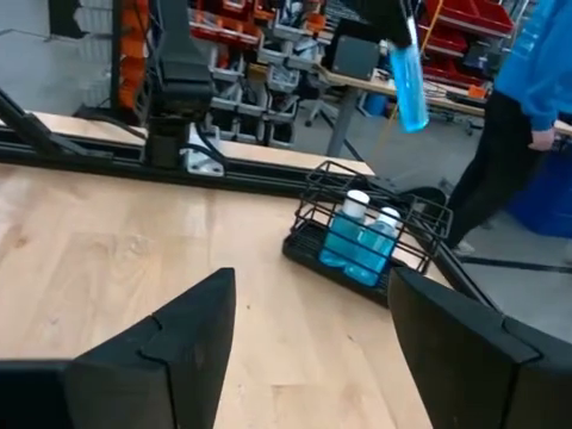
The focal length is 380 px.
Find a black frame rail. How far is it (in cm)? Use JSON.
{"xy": [19, 142], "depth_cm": 49.7}
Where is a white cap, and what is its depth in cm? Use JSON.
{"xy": [359, 198], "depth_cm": 40.0}
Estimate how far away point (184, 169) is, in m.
0.532
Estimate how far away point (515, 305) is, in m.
1.997
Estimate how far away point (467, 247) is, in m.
2.431
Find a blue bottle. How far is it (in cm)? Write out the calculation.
Location: (337, 252)
Opposite edges: (332, 266), (359, 191)
Apparent size = sqrt((359 - 332)^2 + (266 - 191)^2) = 80 px
Real size: about 8.8 cm
Distance from the camera = focal length * real size / apparent size = 380 * 8.8 / 80 = 41.8 cm
